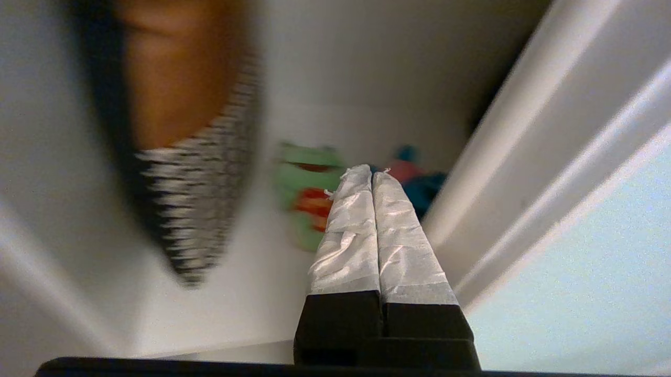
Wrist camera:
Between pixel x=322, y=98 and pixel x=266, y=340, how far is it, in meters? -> 0.479 m
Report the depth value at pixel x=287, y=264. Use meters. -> 0.459 m
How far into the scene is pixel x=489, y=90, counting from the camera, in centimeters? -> 76.3 cm
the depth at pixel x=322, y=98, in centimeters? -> 69.6 cm
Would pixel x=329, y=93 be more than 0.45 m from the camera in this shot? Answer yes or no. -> yes
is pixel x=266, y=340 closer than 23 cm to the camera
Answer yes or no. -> no
